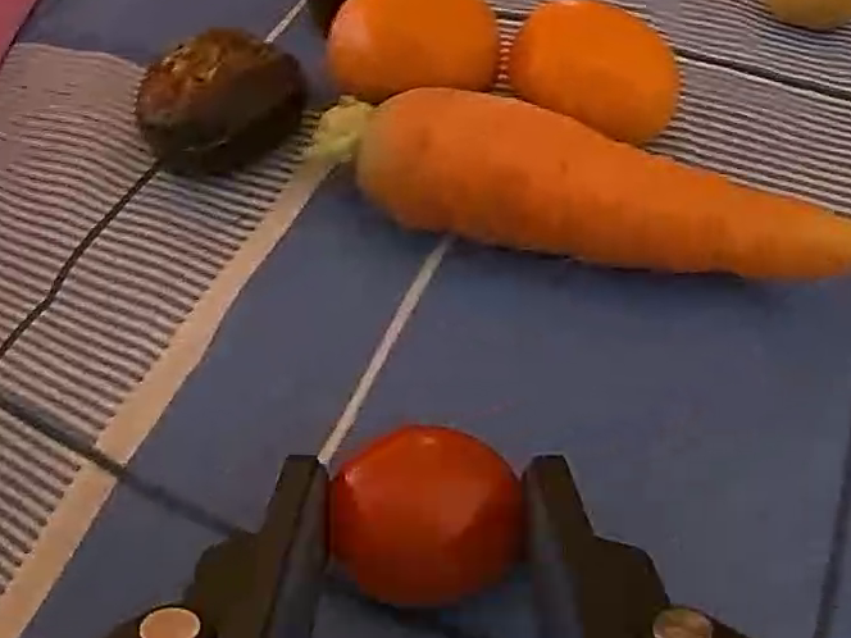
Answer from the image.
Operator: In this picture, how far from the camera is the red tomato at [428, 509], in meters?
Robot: Approx. 0.11 m.
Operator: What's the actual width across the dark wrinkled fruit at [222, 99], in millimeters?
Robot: Approx. 41 mm.
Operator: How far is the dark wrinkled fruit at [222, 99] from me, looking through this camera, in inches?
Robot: Approx. 7 in.
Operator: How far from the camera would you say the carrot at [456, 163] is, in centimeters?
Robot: Approx. 15 cm.
